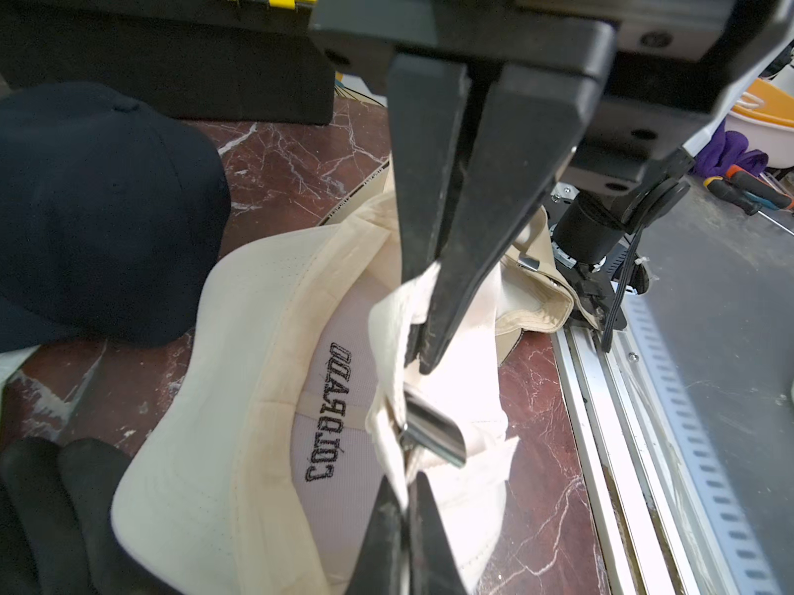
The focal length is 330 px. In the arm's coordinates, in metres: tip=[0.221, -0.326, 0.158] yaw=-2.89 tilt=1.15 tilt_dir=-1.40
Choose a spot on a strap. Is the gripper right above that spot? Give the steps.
Strap: pixel (393, 329)
Where the gripper would land: (404, 484)
Offset right in the image ≈ -0.010 m
Offset up in the image ≈ 0.027 m
Image right, in the arm's axes = (cos(yaw), sin(yaw)) = (cos(-2.89), sin(-2.89)) = (-0.969, -0.249)
Image up, in the arm's axes = (-sin(yaw), cos(yaw)) = (0.249, -0.969)
Move = offset right × image right + offset up × image up = -0.010 × (-0.969, -0.249) + 0.027 × (0.249, -0.969) = (0.016, -0.024) m
New position = tip + move = (0.221, -0.326) + (0.016, -0.024) = (0.237, -0.350) m
Distance to move = √(0.016² + (-0.024)²) = 0.029 m
Lined up (within 0.02 m)? 0.029 ≥ 0.02, so no
